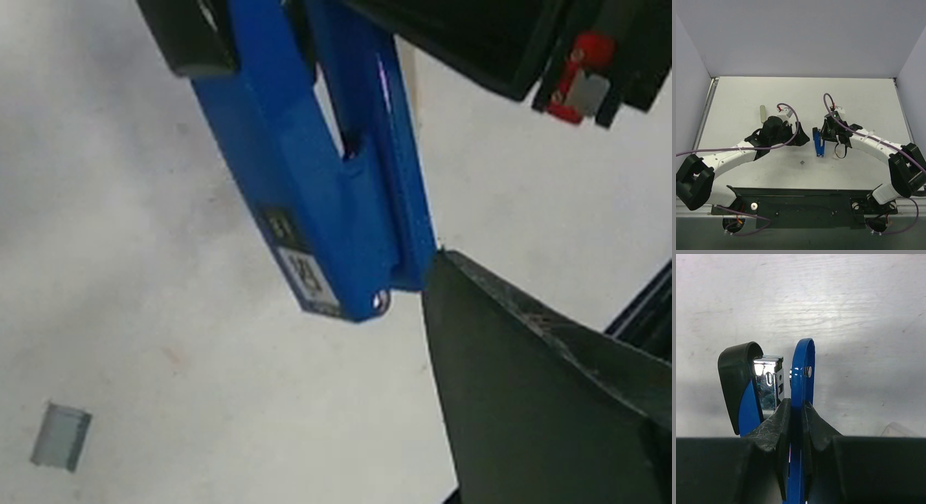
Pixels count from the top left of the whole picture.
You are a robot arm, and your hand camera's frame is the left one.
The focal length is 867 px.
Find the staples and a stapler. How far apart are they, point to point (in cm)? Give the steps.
Staples: pixel (62, 437), depth: about 26.5 cm
Stapler: pixel (308, 146), depth: about 22.1 cm
Gap across the image: about 11.3 cm
Depth gap = 26.5 - 22.1 = 4.4 cm
Straight-line distance = sqrt(gap across the image^2 + depth gap^2) = sqrt(11.3^2 + 4.4^2) = 12.1 cm
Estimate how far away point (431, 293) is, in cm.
14.5
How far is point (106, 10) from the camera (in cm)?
27.9
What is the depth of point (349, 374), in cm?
33.4
